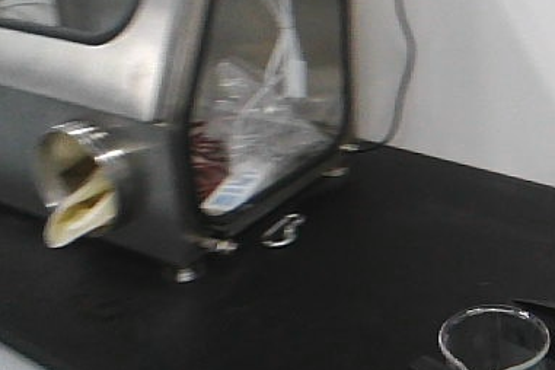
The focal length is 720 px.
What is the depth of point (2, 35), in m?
0.920
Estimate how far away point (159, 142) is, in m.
0.852
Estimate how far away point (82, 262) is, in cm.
101.9
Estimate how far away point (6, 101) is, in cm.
94.5
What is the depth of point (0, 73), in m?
0.920
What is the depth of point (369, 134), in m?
1.376
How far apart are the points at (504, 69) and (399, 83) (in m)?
0.201
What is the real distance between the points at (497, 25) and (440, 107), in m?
0.179
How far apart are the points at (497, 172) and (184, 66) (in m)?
0.605
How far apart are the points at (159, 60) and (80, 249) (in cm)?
36.0
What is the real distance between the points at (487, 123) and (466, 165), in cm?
9.1
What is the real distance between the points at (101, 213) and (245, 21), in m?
0.621
